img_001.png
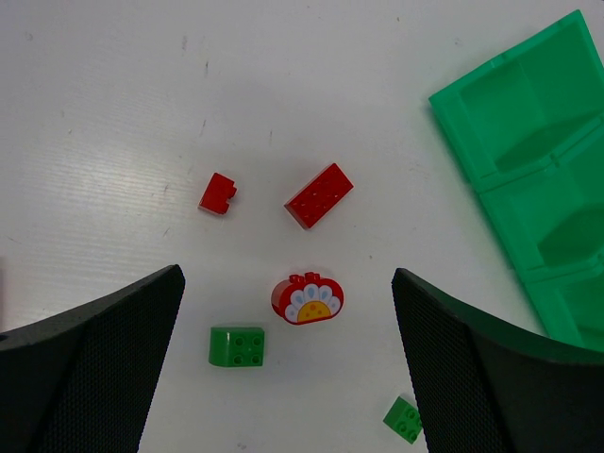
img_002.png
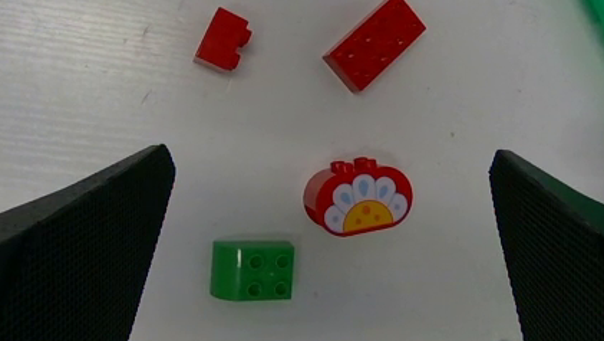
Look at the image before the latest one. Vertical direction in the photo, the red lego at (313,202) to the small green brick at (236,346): down.
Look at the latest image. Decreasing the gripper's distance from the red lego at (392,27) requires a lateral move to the right.
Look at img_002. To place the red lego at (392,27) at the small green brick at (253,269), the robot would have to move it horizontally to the left in the image.
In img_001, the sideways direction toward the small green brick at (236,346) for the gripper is left.
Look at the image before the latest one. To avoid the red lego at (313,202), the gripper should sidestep left.
